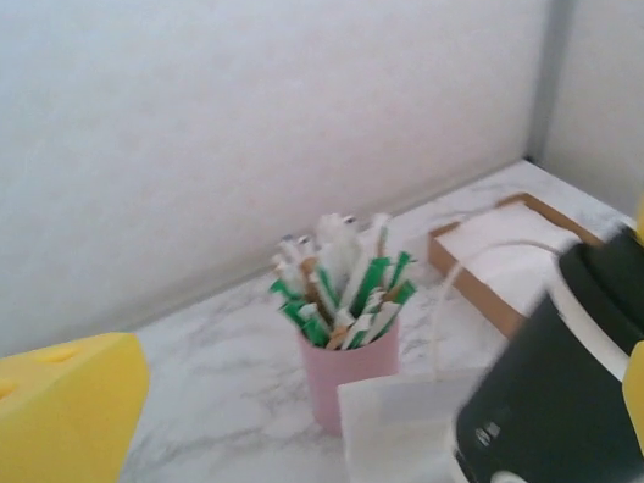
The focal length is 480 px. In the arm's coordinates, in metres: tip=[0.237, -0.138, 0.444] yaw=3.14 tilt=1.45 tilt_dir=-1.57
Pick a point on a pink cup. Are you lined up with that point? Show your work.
Pink cup: at (349, 372)
Going straight down, the gripper lands: below the image
Offset right in the image ≈ -0.036 m
Offset up in the image ≈ 0.222 m
Image right, in the arm's axes = (cos(yaw), sin(yaw)) = (cos(3.14), sin(3.14)) = (-1.000, 0.002)
Image up, in the arm's axes = (-sin(yaw), cos(yaw)) = (-0.002, -1.000)
Move = offset right × image right + offset up × image up = -0.036 × (-1.000, 0.002) + 0.222 × (-0.002, -1.000) = (0.036, -0.222) m
Goal = tip + move = (0.237, -0.138) + (0.036, -0.222) = (0.273, -0.360) m
Length of the move = √(0.036² + (-0.222)²) = 0.225 m
Lined up (within 0.02 m)? 0.225 ≥ 0.02, so no
